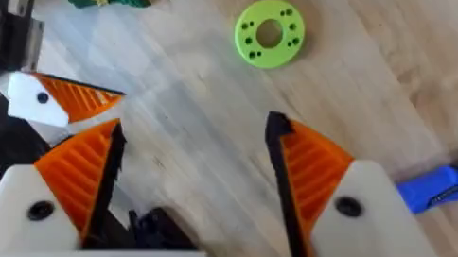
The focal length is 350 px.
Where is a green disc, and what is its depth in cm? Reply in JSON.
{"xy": [274, 9], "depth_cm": 44.5}
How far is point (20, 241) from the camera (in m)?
0.111
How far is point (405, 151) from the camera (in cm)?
50.6
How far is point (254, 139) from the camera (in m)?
0.507
